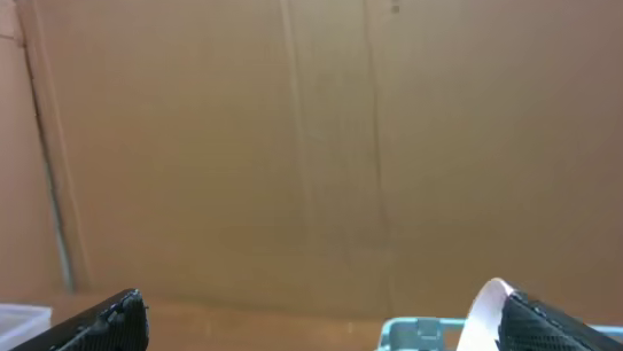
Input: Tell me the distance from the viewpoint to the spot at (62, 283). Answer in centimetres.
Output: 102.3
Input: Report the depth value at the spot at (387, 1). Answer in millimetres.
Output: 585
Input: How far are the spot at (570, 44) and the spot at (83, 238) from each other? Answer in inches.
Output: 43.5
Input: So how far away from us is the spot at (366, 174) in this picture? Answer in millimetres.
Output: 652
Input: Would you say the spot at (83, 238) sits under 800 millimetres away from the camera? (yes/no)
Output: No.
